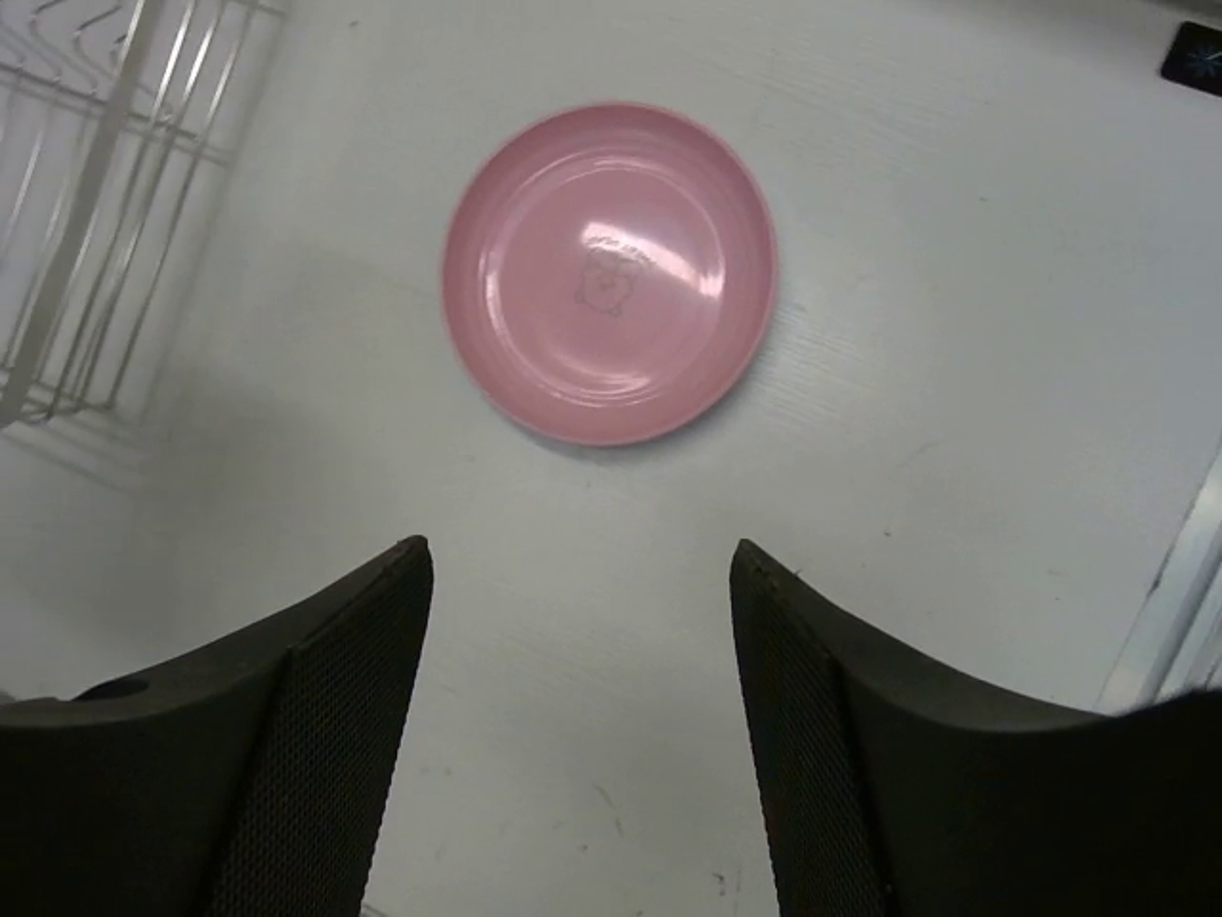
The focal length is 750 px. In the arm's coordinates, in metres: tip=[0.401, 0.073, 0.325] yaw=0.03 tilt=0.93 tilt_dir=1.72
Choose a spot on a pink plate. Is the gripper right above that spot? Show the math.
Pink plate: pixel (608, 272)
Where the gripper would land: (683, 514)
Error right in the picture ≈ -0.047 m
Error up in the picture ≈ 0.148 m
Picture right, in the arm's axes = (cos(yaw), sin(yaw)) = (cos(0.03), sin(0.03)) = (1.000, 0.030)
Picture up, in the arm's axes = (-sin(yaw), cos(yaw)) = (-0.030, 1.000)
Move = error right × picture right + error up × picture up = -0.047 × (1.000, 0.030) + 0.148 × (-0.030, 1.000) = (-0.051, 0.147) m
Target = tip + move = (0.401, 0.073) + (-0.051, 0.147) = (0.350, 0.220) m
Length of the move = √((-0.051)² + 0.147²) = 0.156 m
Lined up (within 0.02 m)? 0.156 ≥ 0.02, so no
